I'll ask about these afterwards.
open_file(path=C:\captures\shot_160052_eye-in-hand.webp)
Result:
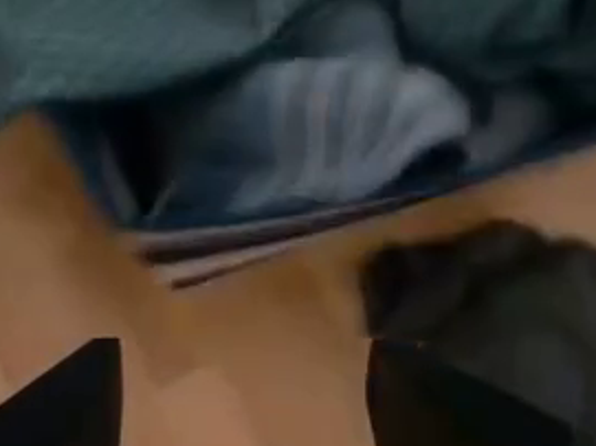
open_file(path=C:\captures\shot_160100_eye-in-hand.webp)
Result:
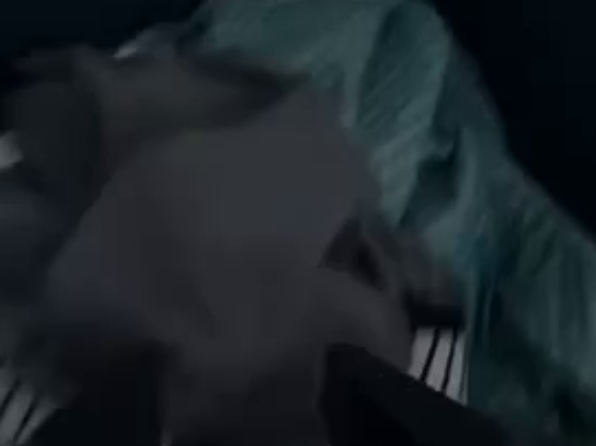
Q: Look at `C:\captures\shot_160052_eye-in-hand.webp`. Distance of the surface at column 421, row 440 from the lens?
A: ~0.090 meters.
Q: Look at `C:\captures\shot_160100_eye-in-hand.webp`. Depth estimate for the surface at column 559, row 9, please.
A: ~0.337 meters.
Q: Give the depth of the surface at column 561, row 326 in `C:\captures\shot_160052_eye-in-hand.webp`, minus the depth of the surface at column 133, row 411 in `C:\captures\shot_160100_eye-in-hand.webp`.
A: 0.387 meters.
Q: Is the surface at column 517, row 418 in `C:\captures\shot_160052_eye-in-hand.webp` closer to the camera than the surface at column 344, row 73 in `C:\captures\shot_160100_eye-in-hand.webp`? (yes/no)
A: Yes.
